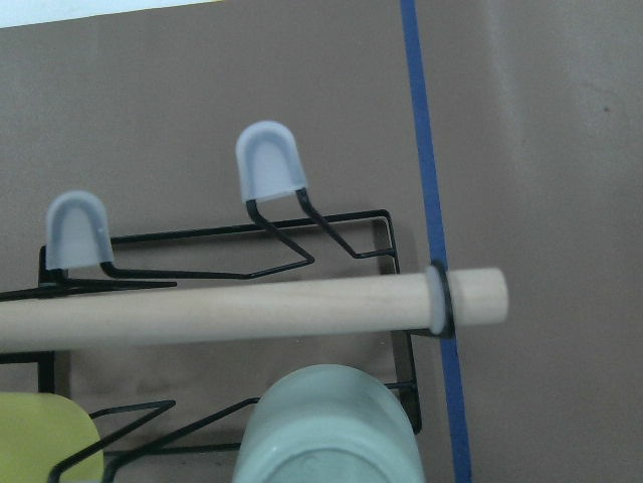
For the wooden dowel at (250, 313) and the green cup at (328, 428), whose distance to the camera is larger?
That would be the green cup.
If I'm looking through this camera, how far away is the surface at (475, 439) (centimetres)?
About 27 cm.
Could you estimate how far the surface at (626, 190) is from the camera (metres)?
0.29 m, roughly.
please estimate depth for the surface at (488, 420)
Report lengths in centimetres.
It's 27 cm away.
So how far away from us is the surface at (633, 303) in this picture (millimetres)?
Roughly 278 mm from the viewpoint.
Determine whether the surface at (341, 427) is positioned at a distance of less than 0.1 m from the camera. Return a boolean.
false
